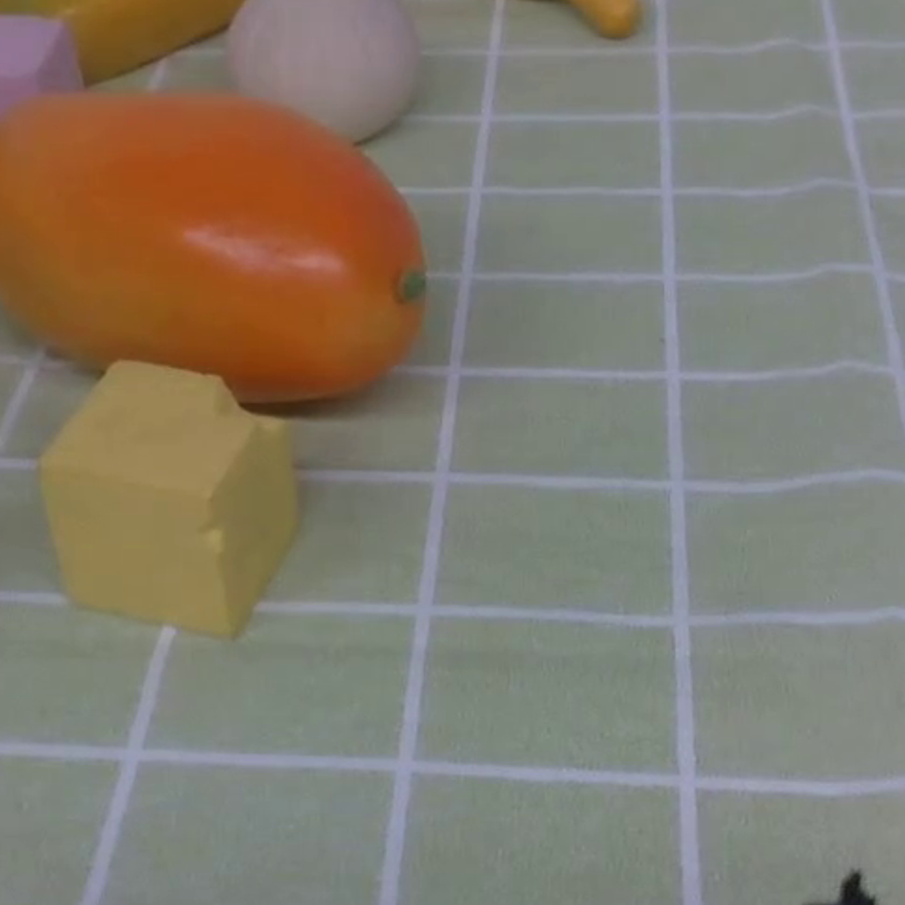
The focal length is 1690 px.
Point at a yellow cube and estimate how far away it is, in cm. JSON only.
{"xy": [170, 474], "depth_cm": 30.0}
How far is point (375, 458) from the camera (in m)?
0.357
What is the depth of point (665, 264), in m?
0.404
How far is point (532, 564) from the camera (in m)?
0.329
